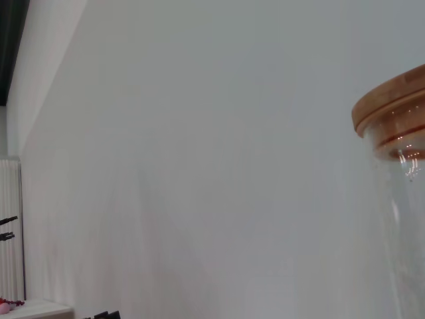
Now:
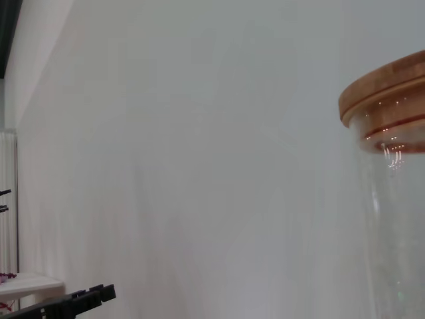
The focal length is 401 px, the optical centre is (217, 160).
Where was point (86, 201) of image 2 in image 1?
[93, 224]
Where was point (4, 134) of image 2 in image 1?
[7, 161]
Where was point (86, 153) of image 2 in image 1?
[92, 176]
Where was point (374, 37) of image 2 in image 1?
[376, 50]
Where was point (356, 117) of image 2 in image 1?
[371, 127]
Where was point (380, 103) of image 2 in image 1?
[393, 112]
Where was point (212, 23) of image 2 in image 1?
[215, 44]
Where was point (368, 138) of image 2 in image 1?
[384, 146]
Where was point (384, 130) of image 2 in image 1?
[399, 138]
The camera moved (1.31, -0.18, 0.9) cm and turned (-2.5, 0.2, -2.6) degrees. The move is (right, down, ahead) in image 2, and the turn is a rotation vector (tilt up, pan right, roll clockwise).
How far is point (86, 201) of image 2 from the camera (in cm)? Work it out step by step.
In image 1: (93, 224)
Lens distortion: small
Without the rotation = (93, 224) rotated by (2.5, -0.2, 2.6) degrees = (90, 201)
Disparity in x = 90 - 86 = 4 px, too small to triangulate
Estimated depth: about 146.3 cm
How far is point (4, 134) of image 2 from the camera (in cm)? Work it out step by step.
In image 1: (7, 161)
Lens distortion: small
Without the rotation = (7, 161) rotated by (2.5, -0.2, 2.6) degrees = (5, 134)
Disparity in x = 5 - 4 = 1 px, too small to triangulate
Estimated depth: about 322.6 cm
